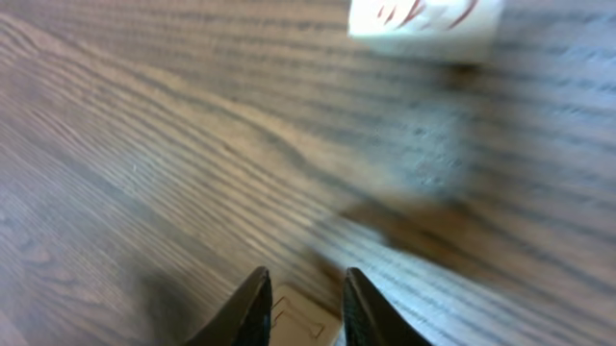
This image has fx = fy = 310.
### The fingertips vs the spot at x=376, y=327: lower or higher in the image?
In the image, the fingertips appear higher than the spot at x=376, y=327.

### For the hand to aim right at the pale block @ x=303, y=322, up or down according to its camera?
Down in the wrist-cam view.

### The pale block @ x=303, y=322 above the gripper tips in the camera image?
No.

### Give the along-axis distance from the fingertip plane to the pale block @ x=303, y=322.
Looks like 1.8 centimeters.

